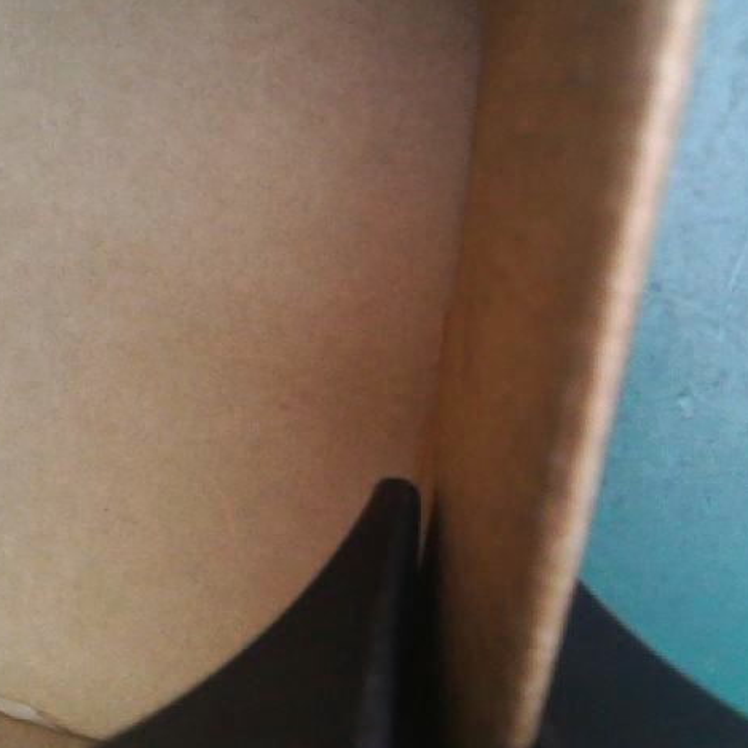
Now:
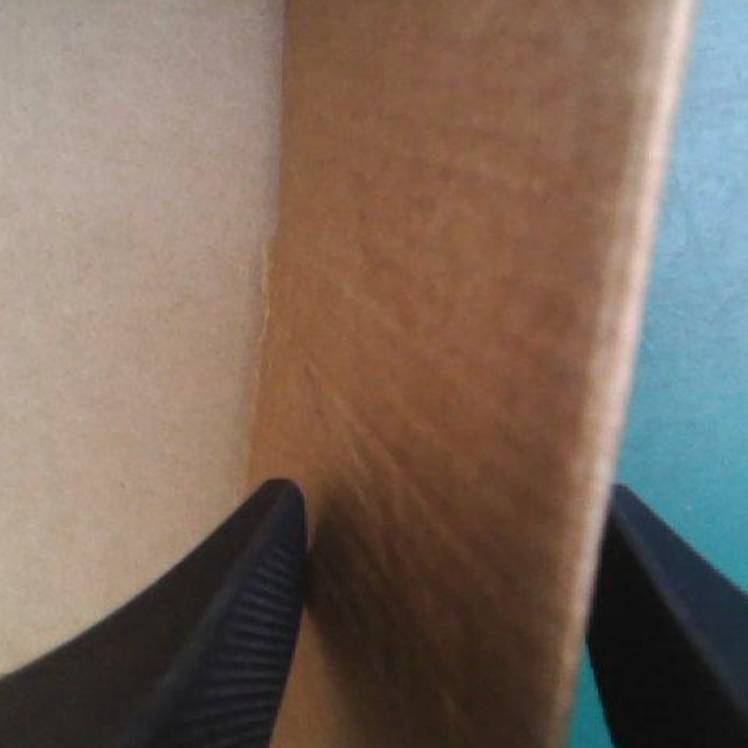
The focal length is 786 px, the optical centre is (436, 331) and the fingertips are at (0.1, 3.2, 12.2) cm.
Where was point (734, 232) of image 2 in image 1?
out of view
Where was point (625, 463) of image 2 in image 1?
[656, 614]
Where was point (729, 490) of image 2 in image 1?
out of view
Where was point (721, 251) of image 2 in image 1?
out of view
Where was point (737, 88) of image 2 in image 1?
out of view
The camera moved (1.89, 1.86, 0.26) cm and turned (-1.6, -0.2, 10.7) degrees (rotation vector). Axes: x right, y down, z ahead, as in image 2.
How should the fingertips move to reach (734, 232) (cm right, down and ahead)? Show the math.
In image 1: out of view, so can't triangulate
Depth by eye ≈ 16.5 cm
Right of the camera = (x - centre x) · depth / focal length = (734 - 436) · 16.5 / 786 = 6.3 cm
Down from the camera = (y - centre y) · depth / focal length = (232 - 331) · 16.5 / 786 = -2.1 cm
From the fingertips = (right, down, depth) - fingertips = (6.3, -2.1, 16.5) - (0.1, 3.2, 12.2) = (6.2, -5.3, 4.3) cm
Between the fingers? no
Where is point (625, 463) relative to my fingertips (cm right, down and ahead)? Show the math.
In image 1: (656, 614)
Lens distortion: small
Without the rotation = (656, 614) rotated by (1.6, 0.2, -10.7) degrees = (703, 544)
Shift in y = 544 - 463 = 81 px
Pixels from centre = 544 - 331 = 213 px
Depth = (focal length · move down - pixels from centre · move ahead) / shift = (786 · 1.86 - 213 · 0.26) / 81 = (1461.96 - 55.38) / 81 = 1406.58 / 81 = 17.4 cm
Right of the camera = (x - centre x) · depth / focal length = (625 - 436) · 17.4 / 786 = 4.2 cm
Down from the camera = (y - centre y) · depth / focal length = (463 - 331) · 17.4 / 786 = 2.9 cm
From the fingertips = (right, down, depth) - fingertips = (4.2, 2.9, 17.4) - (0.1, 3.2, 12.2) = (4.1, -0.3, 5.2) cm
Between the fingers? no
